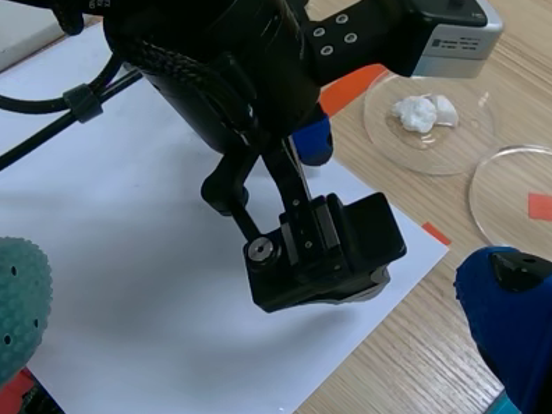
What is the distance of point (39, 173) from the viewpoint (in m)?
0.34

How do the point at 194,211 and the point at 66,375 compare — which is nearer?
the point at 66,375

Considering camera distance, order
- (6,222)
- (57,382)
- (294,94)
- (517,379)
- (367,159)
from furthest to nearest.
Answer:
1. (367,159)
2. (6,222)
3. (57,382)
4. (294,94)
5. (517,379)

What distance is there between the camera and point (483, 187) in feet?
1.13

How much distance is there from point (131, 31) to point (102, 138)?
0.663ft

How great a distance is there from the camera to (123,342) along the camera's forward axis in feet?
0.94

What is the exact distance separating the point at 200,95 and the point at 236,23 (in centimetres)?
2.8

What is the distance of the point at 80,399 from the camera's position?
0.27 m

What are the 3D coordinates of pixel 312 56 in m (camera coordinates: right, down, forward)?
(0.014, -0.058, 0.215)

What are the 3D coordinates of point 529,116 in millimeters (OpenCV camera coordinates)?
(177, -64, 377)

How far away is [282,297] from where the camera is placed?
210 millimetres

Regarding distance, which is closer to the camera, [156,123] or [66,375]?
[66,375]

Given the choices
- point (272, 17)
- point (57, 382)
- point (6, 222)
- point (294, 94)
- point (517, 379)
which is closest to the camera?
point (517, 379)

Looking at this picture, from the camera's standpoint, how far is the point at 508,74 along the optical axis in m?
0.40

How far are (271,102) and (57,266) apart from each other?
175 mm

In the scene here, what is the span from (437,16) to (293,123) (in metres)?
0.06

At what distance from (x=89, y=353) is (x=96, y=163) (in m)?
0.12

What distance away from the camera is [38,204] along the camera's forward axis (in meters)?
0.33

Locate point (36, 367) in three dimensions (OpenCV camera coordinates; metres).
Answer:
(-0.122, 0.082, 0.278)

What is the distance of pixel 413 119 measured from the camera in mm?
358

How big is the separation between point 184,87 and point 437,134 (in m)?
0.23

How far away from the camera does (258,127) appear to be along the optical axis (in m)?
0.20

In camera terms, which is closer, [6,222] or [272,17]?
[272,17]
